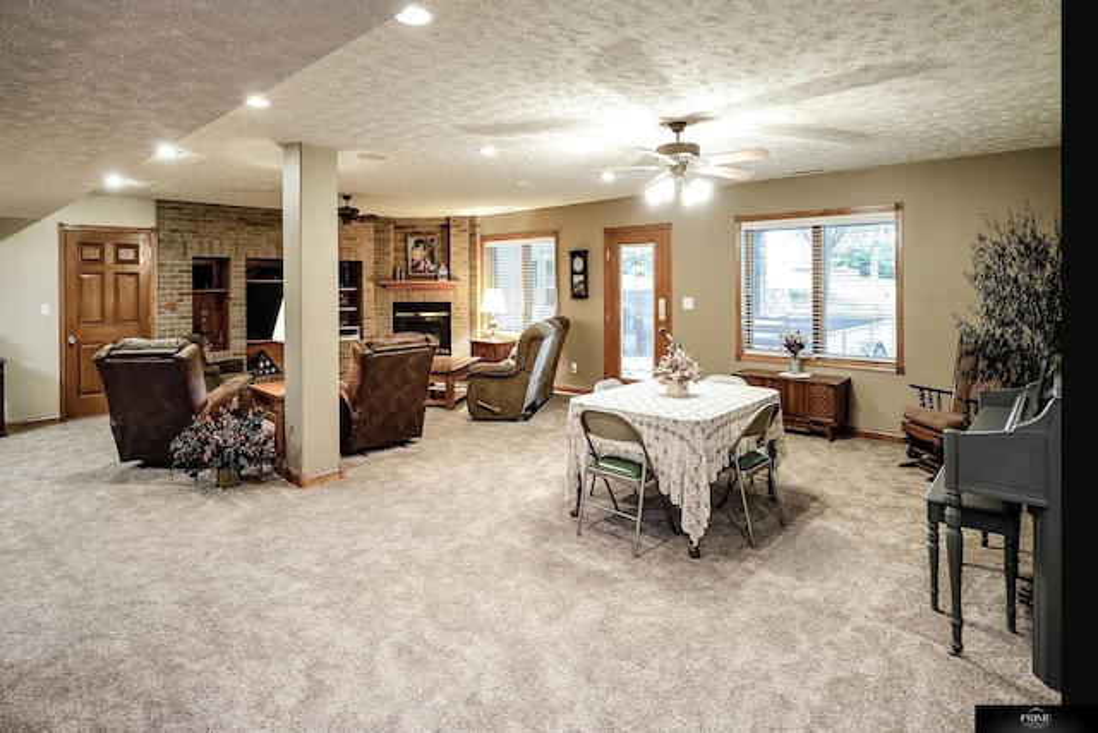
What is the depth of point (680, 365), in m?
4.379
